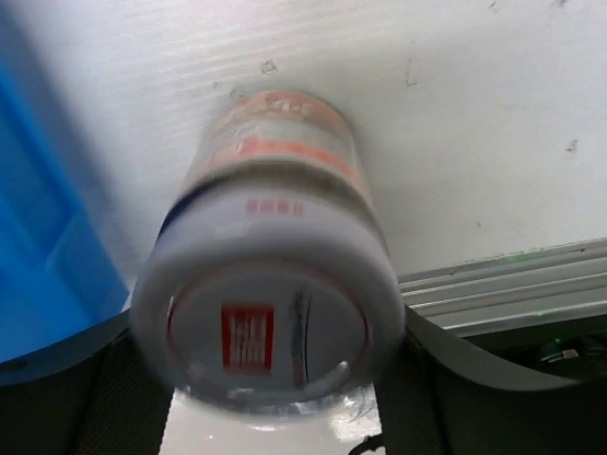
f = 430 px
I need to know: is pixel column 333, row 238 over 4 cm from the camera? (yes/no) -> Yes.
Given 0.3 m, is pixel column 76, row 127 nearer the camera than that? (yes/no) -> Yes.
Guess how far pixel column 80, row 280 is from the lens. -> About 0.149 m.
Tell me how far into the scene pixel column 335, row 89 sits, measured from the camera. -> About 0.158 m.
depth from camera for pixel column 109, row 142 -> About 0.166 m.
